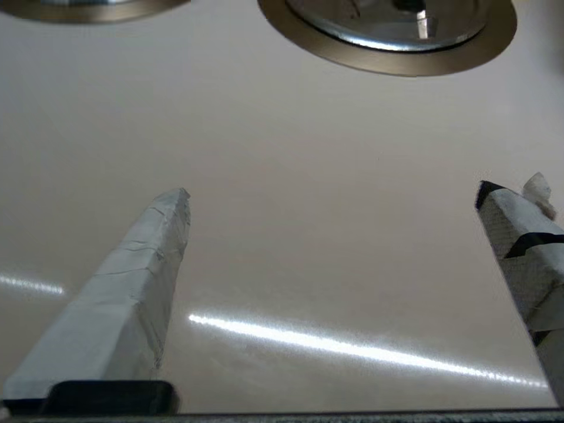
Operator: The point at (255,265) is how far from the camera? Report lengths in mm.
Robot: Close to 249 mm.
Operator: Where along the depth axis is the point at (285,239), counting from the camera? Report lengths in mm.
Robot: It's roughly 259 mm from the lens.
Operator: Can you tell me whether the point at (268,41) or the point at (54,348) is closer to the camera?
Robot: Going with the point at (54,348).
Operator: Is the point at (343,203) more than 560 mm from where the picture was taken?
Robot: Nope.
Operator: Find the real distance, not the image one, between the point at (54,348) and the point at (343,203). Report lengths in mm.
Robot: Approximately 225 mm.
